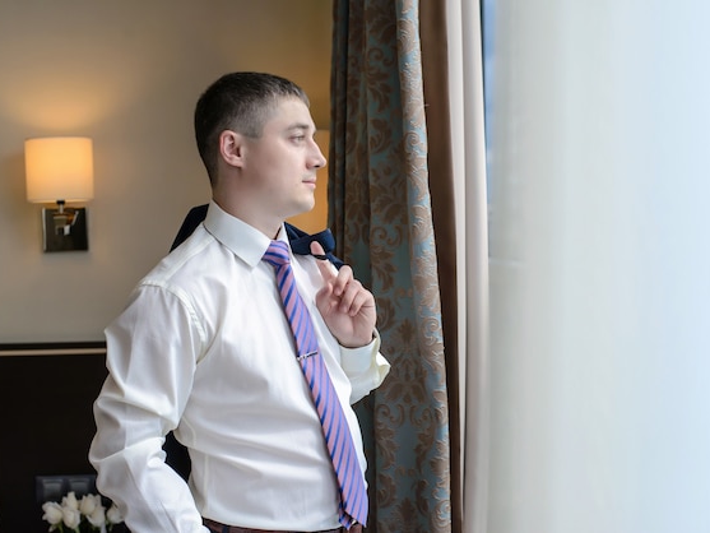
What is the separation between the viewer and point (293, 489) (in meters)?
1.53

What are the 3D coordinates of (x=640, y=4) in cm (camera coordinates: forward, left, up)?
(156, -46, 42)

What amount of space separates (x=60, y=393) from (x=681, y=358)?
2.41m

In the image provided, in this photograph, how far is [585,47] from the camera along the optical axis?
5.61 feet

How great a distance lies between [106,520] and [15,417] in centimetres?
56

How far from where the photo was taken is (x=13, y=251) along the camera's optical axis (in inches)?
135

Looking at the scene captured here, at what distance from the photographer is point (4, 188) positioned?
341 cm

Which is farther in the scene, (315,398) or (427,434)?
(427,434)

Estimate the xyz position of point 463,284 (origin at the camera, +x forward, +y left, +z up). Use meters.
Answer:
(2.25, -0.25, -0.04)

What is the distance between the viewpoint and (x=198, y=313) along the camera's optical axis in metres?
1.46

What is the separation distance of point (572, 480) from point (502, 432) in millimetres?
308

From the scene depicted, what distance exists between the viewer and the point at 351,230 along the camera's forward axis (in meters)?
2.56

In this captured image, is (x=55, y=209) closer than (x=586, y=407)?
No

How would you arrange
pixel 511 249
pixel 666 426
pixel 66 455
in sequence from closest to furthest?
1. pixel 666 426
2. pixel 511 249
3. pixel 66 455

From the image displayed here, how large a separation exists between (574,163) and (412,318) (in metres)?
0.72

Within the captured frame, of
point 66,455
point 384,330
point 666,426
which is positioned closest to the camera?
point 666,426

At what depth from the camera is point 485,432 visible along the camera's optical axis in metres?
2.17

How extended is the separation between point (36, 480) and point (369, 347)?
2049 millimetres

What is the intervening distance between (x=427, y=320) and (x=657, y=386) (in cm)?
70

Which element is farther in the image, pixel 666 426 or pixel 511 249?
pixel 511 249

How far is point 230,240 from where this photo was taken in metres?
1.58

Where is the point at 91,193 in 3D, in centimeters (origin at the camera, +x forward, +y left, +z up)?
(331, 91, 25)

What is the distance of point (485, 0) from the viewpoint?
2229mm
